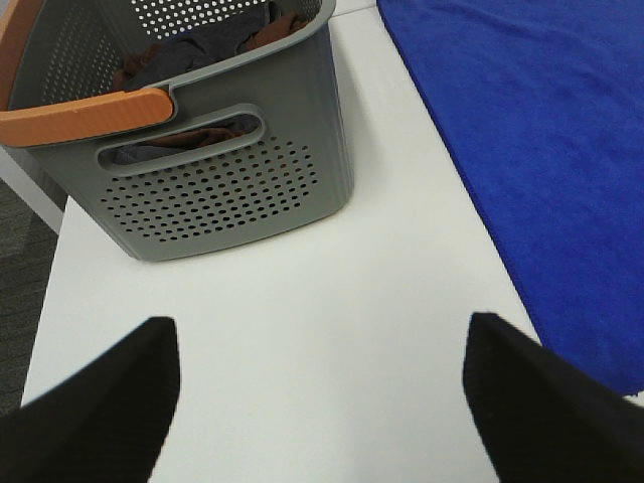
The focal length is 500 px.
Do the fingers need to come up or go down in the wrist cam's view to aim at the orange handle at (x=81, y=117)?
Up, as the camera sees it.
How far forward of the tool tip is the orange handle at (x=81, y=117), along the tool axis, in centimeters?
It's 22.0cm.
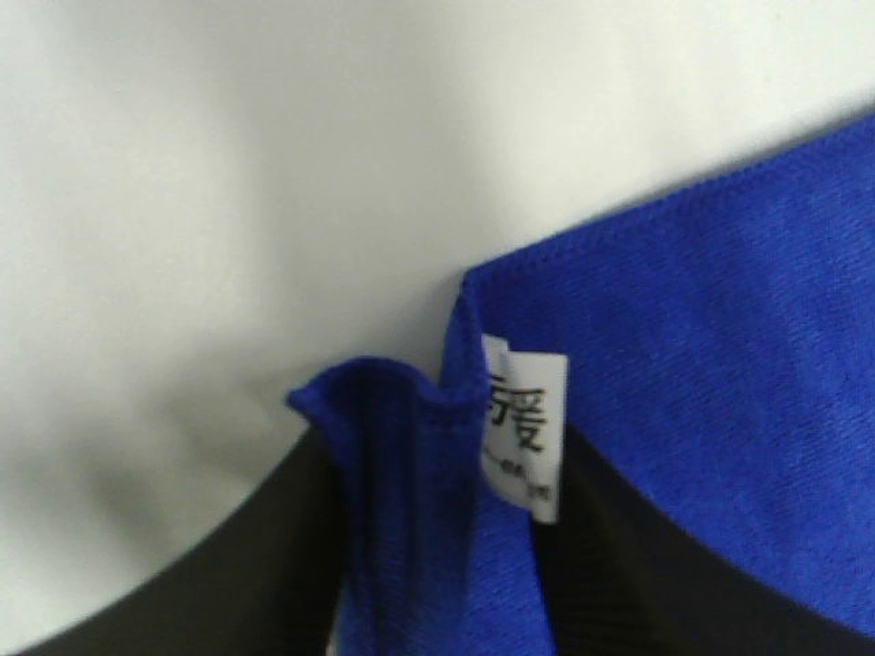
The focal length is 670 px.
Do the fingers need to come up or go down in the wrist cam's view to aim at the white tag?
Up, as the camera sees it.
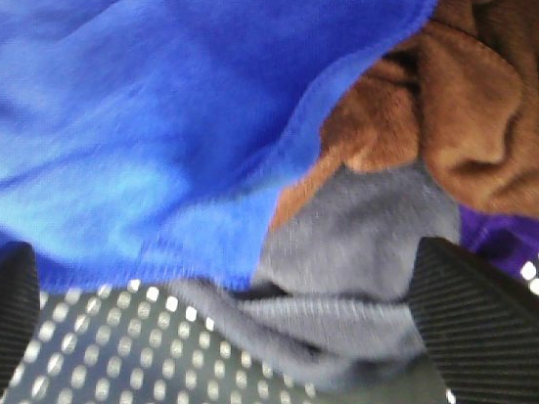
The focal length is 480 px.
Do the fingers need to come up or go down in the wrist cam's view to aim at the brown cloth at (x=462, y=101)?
Up, as the camera sees it.
